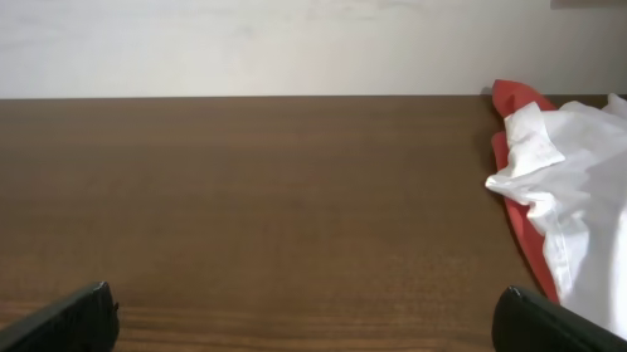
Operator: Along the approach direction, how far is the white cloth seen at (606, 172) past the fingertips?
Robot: About 23.9 cm along the axis.
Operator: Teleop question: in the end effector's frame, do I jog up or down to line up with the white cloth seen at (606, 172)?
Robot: Go down.
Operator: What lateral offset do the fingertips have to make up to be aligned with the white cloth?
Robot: For the white cloth: 25.6 cm to the right.
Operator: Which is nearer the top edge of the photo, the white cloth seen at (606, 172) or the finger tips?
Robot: The white cloth seen at (606, 172) is closer to the top edge than the finger tips.
